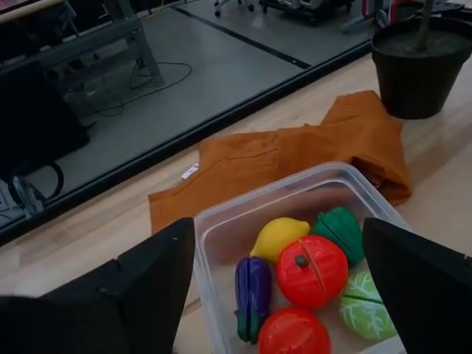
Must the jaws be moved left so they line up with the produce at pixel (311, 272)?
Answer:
No.
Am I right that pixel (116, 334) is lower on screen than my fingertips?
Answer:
Yes.
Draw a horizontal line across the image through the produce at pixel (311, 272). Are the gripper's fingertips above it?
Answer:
Yes.
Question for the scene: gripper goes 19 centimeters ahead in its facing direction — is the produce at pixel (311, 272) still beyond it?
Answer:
No.
